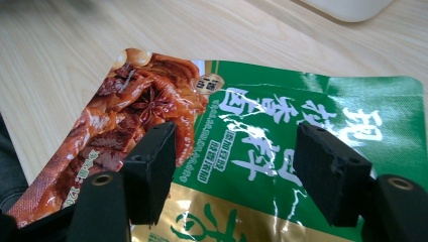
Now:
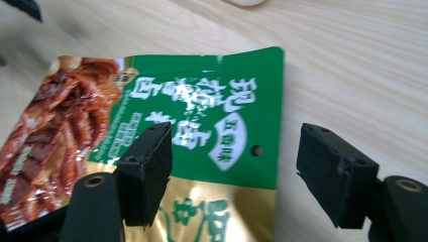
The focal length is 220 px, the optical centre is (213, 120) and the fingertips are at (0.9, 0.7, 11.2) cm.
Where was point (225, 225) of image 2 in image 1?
out of view
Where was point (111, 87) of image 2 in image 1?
[194, 93]
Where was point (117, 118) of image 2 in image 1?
[204, 133]
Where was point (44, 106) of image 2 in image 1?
[110, 104]
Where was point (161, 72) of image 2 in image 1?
[252, 84]
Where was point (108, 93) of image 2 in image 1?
[190, 100]
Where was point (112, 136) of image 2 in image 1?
[200, 155]
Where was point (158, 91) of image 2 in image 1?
[255, 108]
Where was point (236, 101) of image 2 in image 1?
[355, 135]
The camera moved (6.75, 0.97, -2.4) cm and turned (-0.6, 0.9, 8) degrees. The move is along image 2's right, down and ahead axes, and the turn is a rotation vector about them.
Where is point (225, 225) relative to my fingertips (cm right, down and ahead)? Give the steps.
Match in image 1: out of view, so can't triangulate
Depth by eye ≈ 12.2 cm
Right of the camera = (x - centre x) * depth / focal length = (225 - 213) * 12.2 / 220 = 0.7 cm
Down from the camera = (y - centre y) * depth / focal length = (225 - 120) * 12.2 / 220 = 5.8 cm
From the fingertips = (right, down, depth) - fingertips = (0.7, 5.8, 12.2) - (0.9, 0.7, 11.2) = (-0.2, 5.1, 1.0) cm
If I closed now, would that point be between the fingertips? no
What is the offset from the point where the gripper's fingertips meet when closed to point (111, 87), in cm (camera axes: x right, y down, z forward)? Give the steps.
Match in image 1: (194, 93)
Lens distortion: small
Corrected for the turn = (194, 93) rotated by (0.6, -0.9, -8) degrees = (187, 94)
Shift in x = 187 - 111 = 76 px
Pixels from centre = 187 - 213 = -26 px
Depth = (focal length * move right - pixels from centre * move ahead) / shift = (220 * 6.75 - (-26) * (-2.4)) / 76 = (1485 - 62.4) / 76 = 1422.6 / 76 = 18.7 cm
Right of the camera = (x - centre x) * depth / focal length = (111 - 213) * 18.7 / 220 = -8.7 cm
Down from the camera = (y - centre y) * depth / focal length = (87 - 120) * 18.7 / 220 = -2.8 cm
From the fingertips = (right, down, depth) - fingertips = (-8.7, -2.8, 18.7) - (0.9, 0.7, 11.2) = (-9.6, -3.5, 7.5) cm
If I closed now, would that point be between the fingertips? no
